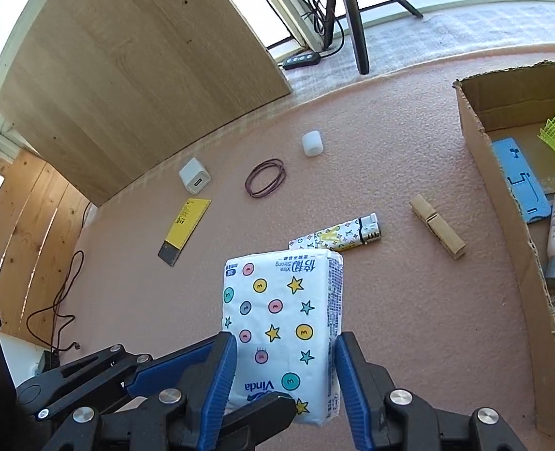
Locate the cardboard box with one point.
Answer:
(539,314)

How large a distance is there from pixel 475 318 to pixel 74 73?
643mm

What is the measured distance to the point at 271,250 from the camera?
288 mm

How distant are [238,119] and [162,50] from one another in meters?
0.17

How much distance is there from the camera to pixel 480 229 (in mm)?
190

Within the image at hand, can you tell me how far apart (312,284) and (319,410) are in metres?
0.05

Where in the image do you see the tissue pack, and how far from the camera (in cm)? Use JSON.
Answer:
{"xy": [283, 314], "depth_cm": 11.7}

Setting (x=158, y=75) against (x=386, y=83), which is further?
(x=158, y=75)

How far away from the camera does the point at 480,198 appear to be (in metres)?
0.20

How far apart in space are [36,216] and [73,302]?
0.27 meters

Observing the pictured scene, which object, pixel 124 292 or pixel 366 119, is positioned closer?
pixel 366 119

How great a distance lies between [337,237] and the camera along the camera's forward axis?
0.801 ft

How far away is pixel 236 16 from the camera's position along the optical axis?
0.33 m

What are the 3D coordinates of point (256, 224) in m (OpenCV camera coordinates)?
(-0.022, -0.001, 0.317)

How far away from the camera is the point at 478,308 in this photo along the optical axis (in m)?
0.17

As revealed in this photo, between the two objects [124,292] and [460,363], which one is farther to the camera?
[124,292]

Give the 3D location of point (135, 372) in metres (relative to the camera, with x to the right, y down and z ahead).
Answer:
(-0.069, 0.068, 0.118)

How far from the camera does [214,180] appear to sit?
1.323ft

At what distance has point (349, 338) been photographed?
0.11 metres
